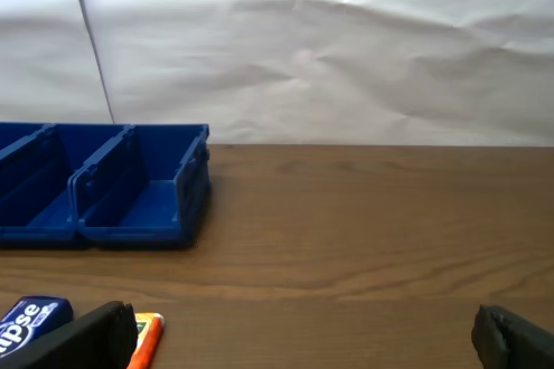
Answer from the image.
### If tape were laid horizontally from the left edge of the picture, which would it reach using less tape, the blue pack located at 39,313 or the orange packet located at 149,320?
the blue pack

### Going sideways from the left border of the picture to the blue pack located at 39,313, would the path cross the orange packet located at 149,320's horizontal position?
no

